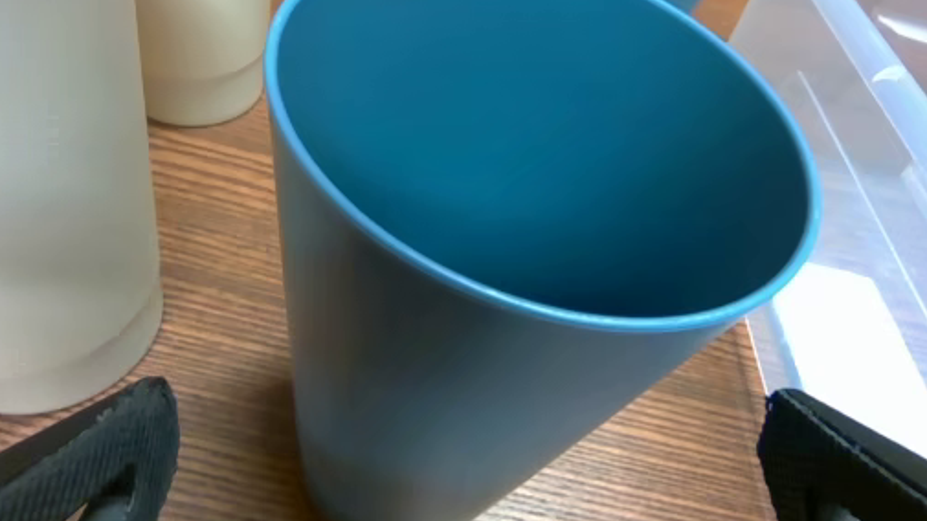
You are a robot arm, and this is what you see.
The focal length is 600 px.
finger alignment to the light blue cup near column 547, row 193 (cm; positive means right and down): [2.0, -0.4]
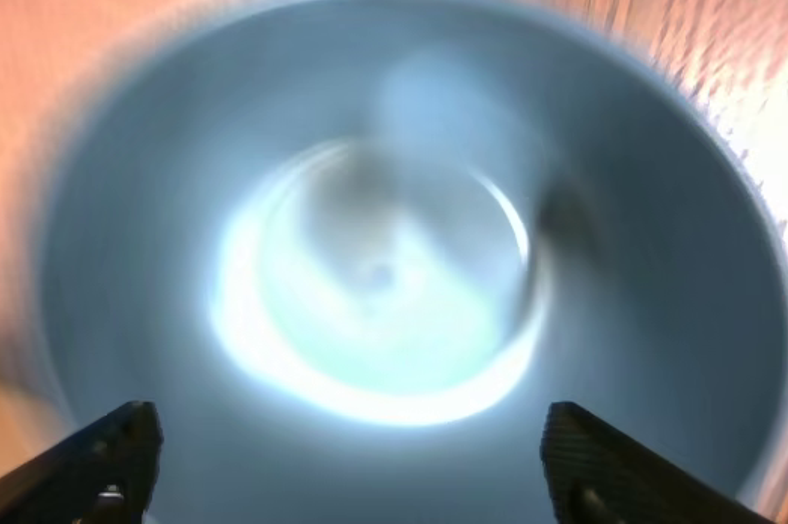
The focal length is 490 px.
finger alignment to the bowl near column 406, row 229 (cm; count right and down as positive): [2.0, -1.2]
